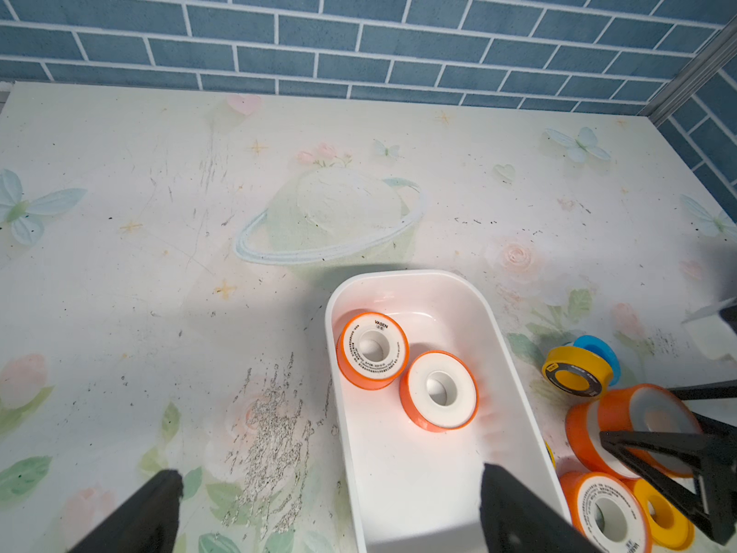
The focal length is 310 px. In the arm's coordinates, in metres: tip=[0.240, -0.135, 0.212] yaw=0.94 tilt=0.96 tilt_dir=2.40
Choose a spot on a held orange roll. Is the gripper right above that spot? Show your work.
Held orange roll: at (605, 420)
Where the gripper would land: (291, 469)
Error right in the picture ~ 0.286 m
Error up in the picture ~ 0.037 m
Picture right, in the arm's axes = (cos(yaw), sin(yaw)) = (cos(0.94), sin(0.94)) = (0.590, 0.808)
Picture up, in the arm's axes = (-sin(yaw), cos(yaw)) = (-0.808, 0.590)
Move = error right * picture right + error up * picture up = 0.286 * (0.590, 0.808) + 0.037 * (-0.808, 0.590) = (0.139, 0.253) m
New position = tip + move = (0.240, -0.135) + (0.139, 0.253) = (0.379, 0.118) m
Distance to move = sqrt(0.139**2 + 0.253**2) = 0.289 m
Lined up (within 0.02 m)? 0.289 >= 0.02, so no
